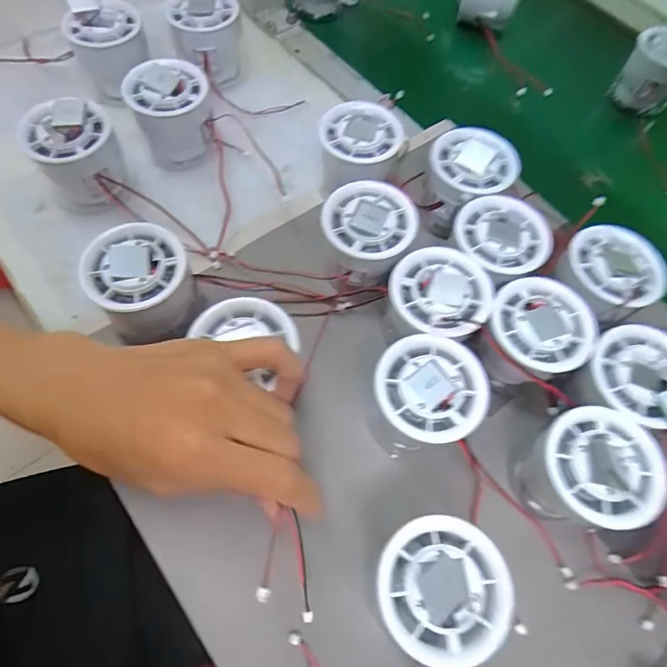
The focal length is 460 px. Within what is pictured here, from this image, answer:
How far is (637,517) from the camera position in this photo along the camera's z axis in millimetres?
218

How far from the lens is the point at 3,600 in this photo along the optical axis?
0.351 m

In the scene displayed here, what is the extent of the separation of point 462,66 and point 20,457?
0.664 metres

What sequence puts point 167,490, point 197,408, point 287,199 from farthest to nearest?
point 287,199, point 167,490, point 197,408

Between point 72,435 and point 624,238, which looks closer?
point 72,435

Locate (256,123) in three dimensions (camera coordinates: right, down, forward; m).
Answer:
(-0.063, -0.174, 0.380)

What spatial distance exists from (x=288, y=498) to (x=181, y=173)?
26.8cm

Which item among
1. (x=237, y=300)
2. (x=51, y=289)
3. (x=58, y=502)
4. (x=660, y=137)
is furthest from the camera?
(x=660, y=137)

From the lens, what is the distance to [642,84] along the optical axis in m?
0.427

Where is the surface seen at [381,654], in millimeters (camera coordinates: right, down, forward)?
(24, 161, 230)

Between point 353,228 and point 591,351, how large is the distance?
0.151 meters

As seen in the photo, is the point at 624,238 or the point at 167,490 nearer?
the point at 167,490

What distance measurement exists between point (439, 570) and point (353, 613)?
0.067m

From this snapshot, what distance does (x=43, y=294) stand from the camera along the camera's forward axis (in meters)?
0.315

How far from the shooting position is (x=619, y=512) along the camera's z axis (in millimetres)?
221

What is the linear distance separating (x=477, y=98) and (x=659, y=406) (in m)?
0.444

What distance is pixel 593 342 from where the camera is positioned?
0.256 metres

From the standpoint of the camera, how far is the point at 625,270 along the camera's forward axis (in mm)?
277

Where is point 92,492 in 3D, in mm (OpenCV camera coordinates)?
(-217, 143, 414)

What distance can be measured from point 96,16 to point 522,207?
13.18 inches

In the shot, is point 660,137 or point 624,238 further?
point 660,137

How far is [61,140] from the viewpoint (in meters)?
0.292

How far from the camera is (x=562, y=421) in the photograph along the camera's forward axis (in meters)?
0.236
